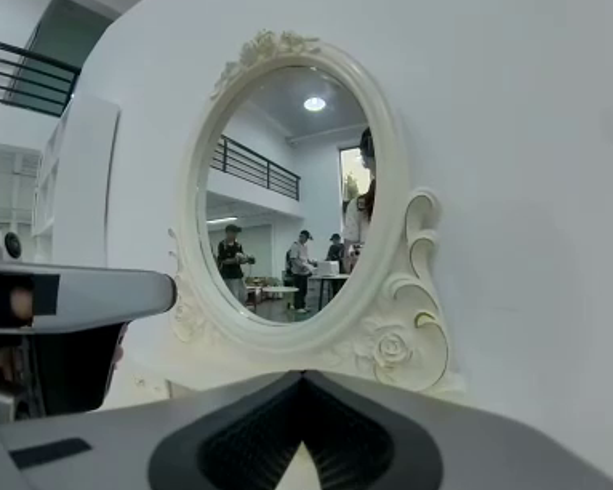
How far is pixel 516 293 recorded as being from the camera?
0.283m

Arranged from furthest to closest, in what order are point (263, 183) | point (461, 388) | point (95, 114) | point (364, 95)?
point (95, 114) > point (263, 183) > point (364, 95) > point (461, 388)

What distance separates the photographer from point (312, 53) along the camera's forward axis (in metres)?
0.411

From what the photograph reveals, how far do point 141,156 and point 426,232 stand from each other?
3.148ft

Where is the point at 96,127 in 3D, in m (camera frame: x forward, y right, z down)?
(0.870, -0.988, -0.564)

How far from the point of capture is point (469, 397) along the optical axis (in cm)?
29.1

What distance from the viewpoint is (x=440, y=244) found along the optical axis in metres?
0.332

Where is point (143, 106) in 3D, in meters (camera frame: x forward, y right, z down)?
(0.815, -0.673, -0.578)

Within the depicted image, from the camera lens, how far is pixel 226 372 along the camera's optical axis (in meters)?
0.460

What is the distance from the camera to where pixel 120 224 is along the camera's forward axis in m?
0.846

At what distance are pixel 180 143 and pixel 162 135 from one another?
138 mm

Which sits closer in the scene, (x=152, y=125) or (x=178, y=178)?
(x=178, y=178)

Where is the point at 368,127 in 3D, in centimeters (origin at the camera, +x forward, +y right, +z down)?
(38.6, 10.7, -20.2)

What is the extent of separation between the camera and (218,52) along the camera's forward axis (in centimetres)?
58.6

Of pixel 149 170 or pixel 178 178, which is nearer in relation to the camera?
pixel 178 178

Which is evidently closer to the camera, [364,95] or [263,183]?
[364,95]

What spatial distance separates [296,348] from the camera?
0.409m

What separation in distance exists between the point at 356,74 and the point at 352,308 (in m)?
0.394

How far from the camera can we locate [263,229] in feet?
1.656

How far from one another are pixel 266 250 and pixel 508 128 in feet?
1.592

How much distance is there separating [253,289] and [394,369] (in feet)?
1.027

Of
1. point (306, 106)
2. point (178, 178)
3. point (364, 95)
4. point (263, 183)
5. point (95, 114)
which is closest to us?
point (364, 95)

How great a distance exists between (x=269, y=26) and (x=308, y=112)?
0.997ft
